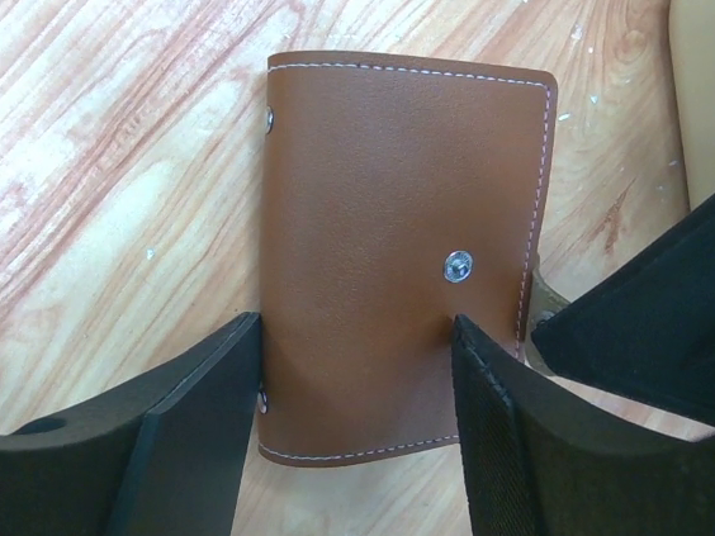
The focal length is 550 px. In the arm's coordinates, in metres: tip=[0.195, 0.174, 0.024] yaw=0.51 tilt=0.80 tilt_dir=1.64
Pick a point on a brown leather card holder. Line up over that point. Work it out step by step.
Brown leather card holder: at (406, 169)
Where the gripper would land: (351, 326)
Error right in the picture: about 0.012 m
Error up in the picture: about 0.042 m
Picture right, in the arm's axes = (cos(yaw), sin(yaw)) = (cos(0.51), sin(0.51)) = (0.873, 0.488)
Picture up, in the arm's axes = (-sin(yaw), cos(yaw)) = (-0.488, 0.873)
Move = error right * picture right + error up * picture up = 0.012 * (0.873, 0.488) + 0.042 * (-0.488, 0.873) = (-0.010, 0.043) m
Goal = tip + move = (0.195, 0.174) + (-0.010, 0.043) = (0.185, 0.217) m
Length of the move = sqrt((-0.010)^2 + 0.043^2) = 0.044 m
Lined up before moving (within 0.02 m)? 0.044 >= 0.02, so no
